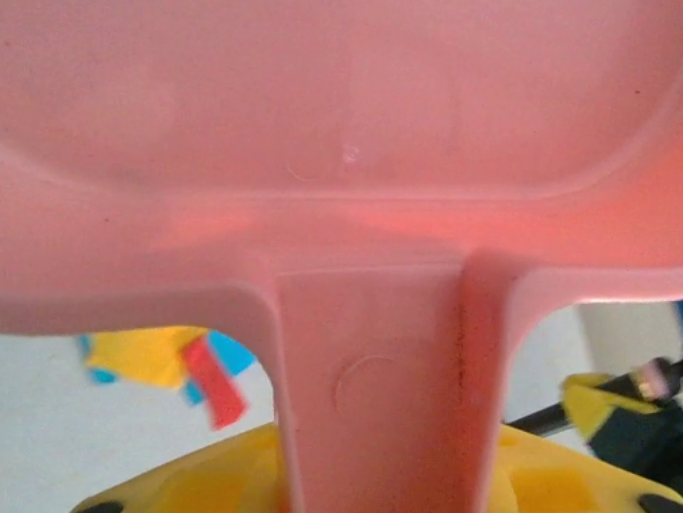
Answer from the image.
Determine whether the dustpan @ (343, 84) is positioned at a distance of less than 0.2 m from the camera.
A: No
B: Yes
B

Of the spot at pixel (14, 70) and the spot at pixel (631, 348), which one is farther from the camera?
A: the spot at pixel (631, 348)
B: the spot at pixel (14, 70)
A

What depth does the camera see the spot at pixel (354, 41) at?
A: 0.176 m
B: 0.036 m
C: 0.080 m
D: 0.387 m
C

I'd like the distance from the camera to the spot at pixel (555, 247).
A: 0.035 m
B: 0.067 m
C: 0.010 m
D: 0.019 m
B

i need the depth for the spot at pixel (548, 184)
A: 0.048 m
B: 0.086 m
B

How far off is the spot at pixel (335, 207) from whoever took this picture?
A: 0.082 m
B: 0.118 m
A

